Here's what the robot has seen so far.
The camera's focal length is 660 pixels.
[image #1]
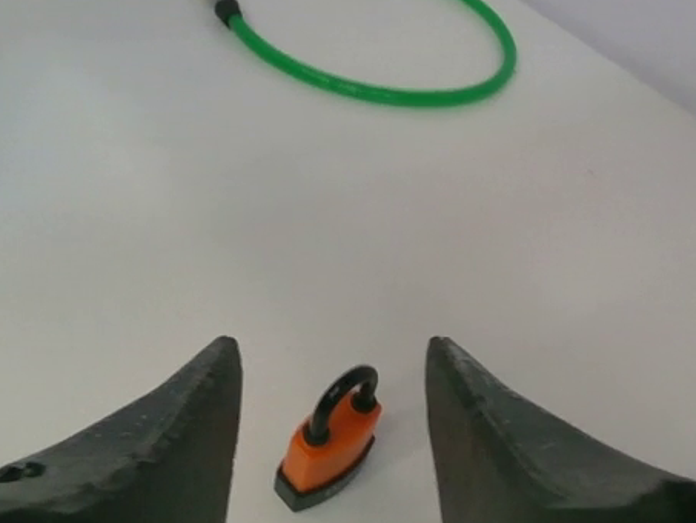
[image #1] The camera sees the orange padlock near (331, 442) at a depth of 25.7 cm.
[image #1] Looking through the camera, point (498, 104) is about 55.6 cm away.
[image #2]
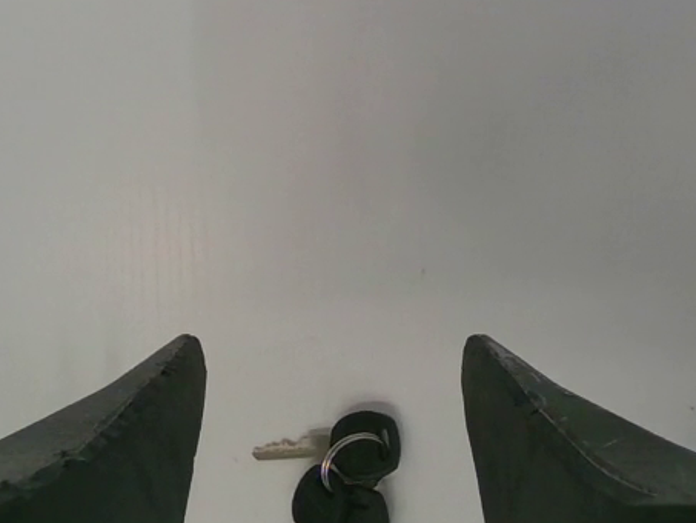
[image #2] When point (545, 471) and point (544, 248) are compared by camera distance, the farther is point (544, 248).
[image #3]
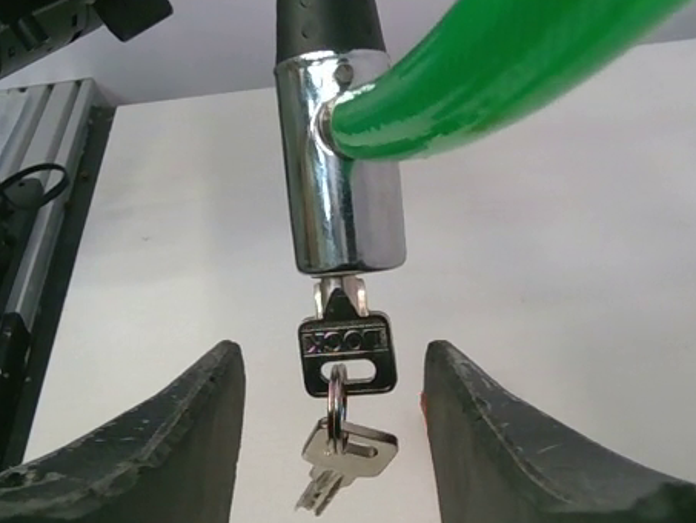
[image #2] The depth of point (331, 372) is 23.3 cm.
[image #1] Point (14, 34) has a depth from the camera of 50.1 cm.
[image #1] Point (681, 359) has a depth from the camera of 38.2 cm.
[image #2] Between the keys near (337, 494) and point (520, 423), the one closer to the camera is point (520, 423).
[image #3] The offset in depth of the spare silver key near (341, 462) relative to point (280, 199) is -38.7 cm.
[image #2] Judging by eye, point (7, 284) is 28.4 cm from the camera.
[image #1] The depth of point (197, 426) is 9.8 cm.
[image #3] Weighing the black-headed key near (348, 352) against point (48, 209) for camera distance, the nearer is the black-headed key near (348, 352).
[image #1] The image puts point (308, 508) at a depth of 27.8 cm.
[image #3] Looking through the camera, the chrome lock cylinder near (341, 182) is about 11.2 cm away.
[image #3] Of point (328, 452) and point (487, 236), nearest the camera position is point (328, 452).
